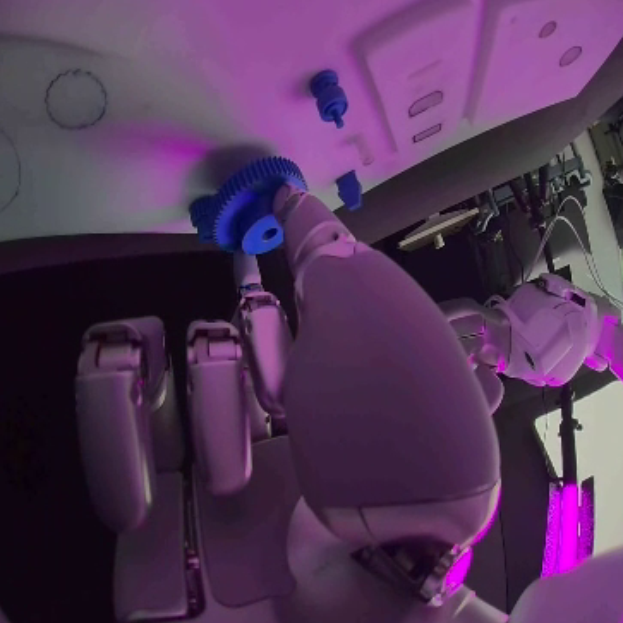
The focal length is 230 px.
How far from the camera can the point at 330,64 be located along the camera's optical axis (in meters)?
0.08

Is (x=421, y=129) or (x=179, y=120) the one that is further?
(x=421, y=129)

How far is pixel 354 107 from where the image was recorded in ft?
0.36

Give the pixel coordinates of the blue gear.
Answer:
(260, 205)

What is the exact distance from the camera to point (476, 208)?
3.920ft

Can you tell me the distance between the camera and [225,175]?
12.7 cm

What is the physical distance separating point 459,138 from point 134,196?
10.31 inches

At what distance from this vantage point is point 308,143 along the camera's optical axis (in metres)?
0.13

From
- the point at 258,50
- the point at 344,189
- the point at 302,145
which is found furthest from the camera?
the point at 344,189

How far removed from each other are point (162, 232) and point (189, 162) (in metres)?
0.07

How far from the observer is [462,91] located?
0.10m

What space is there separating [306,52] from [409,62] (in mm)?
49

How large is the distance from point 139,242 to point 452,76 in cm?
22.4

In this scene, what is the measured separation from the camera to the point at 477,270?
2.03 meters

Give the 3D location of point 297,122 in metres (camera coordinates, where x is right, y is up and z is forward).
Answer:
(-0.007, 0.082, 0.108)

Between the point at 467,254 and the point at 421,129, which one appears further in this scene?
the point at 467,254

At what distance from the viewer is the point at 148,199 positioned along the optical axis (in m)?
0.11

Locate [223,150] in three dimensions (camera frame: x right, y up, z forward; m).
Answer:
(-0.047, 0.068, 0.106)
